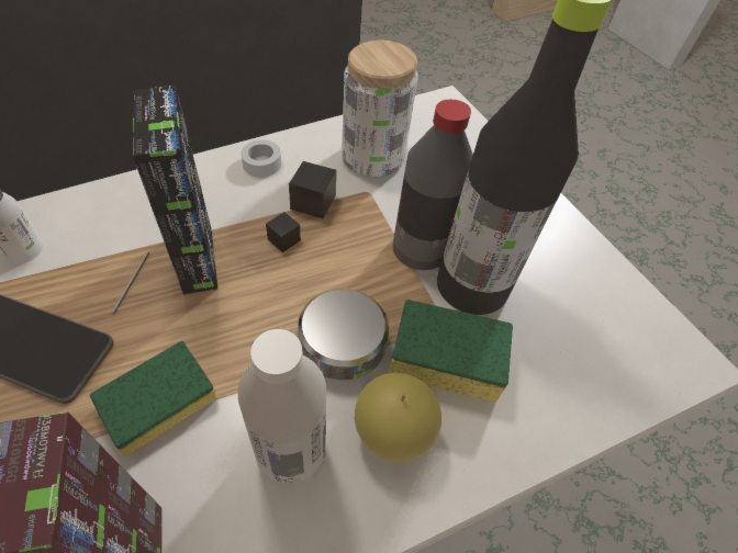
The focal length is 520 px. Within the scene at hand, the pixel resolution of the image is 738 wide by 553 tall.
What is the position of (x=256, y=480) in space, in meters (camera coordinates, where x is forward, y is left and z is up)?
(0.428, 0.094, -0.169)

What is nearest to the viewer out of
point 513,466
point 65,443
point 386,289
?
point 65,443

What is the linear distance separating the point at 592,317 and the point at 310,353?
0.29 metres

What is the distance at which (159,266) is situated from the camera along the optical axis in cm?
55.1

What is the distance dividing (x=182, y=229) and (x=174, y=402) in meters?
0.15

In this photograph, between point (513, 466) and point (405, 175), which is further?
point (405, 175)

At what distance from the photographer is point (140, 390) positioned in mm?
439

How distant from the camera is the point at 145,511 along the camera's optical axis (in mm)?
361

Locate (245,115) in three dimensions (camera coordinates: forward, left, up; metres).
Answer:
(1.043, 0.251, 0.326)

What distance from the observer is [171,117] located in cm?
41.4

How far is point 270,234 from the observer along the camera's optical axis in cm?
57.0

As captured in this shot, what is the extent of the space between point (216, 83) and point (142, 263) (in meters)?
0.54

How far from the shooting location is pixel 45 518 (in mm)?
222

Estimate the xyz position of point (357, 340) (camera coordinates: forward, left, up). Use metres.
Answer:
(0.475, 0.011, -0.058)

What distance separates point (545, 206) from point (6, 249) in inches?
20.83

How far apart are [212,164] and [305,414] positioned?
1.415 ft

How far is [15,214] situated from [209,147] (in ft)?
1.94

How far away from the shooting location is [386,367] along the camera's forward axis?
1.644ft

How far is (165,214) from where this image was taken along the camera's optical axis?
1.438 feet

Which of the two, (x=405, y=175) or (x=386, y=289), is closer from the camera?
(x=405, y=175)

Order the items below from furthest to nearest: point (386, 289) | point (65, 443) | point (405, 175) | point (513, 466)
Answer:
point (386, 289) > point (405, 175) > point (513, 466) > point (65, 443)

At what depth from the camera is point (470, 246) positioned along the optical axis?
1.561 feet

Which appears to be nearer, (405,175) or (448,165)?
(448,165)
